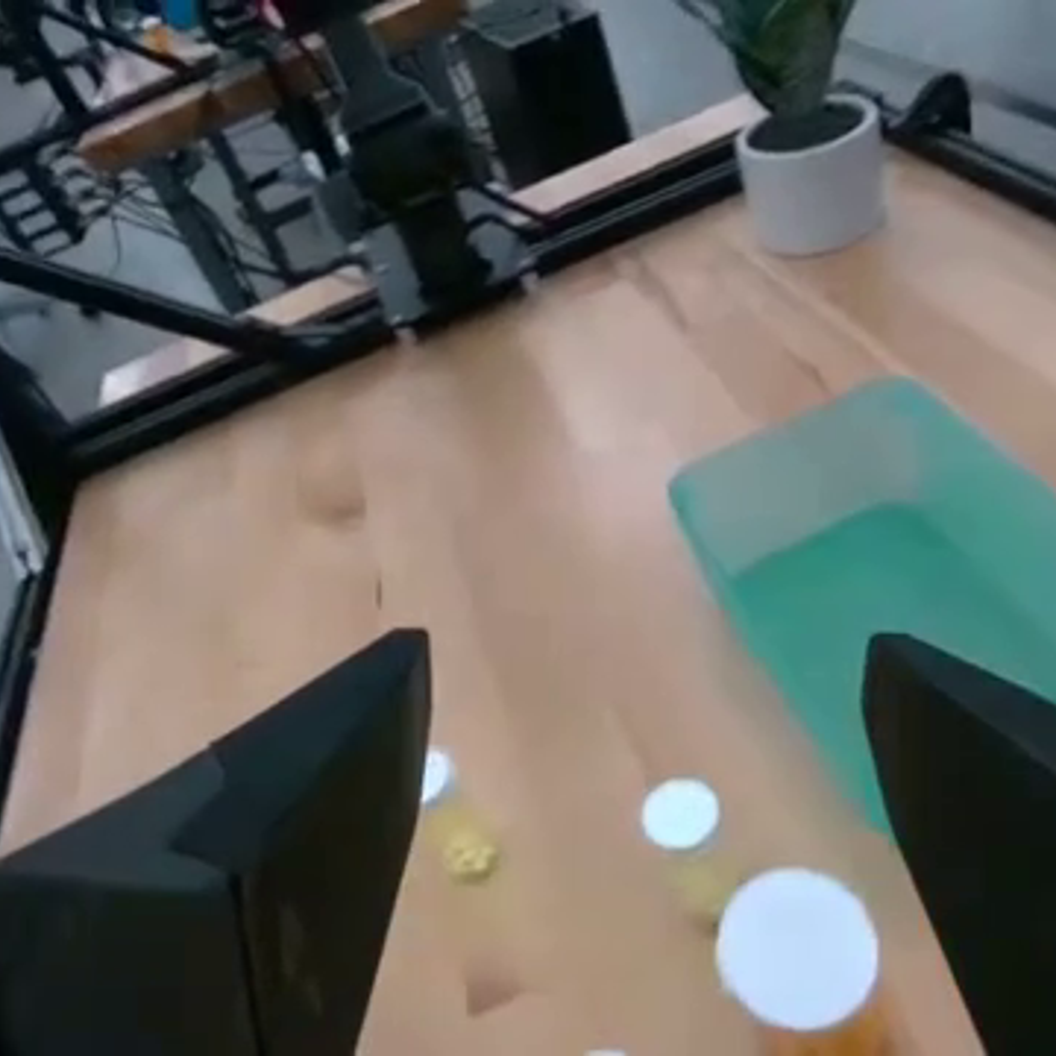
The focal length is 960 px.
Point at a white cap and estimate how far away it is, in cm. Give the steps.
Position in the image: (799, 943)
Edge pixels: (717, 950), (878, 950)
Size in the image = 878 − 717 = 161 px
Real size ≈ 4.4 cm
Depth = focal length × real size / size in the image = 960 × 4.4 / 161 = 26.2 cm
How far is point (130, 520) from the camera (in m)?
0.70
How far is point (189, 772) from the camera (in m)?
0.07
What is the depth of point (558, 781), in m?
0.41
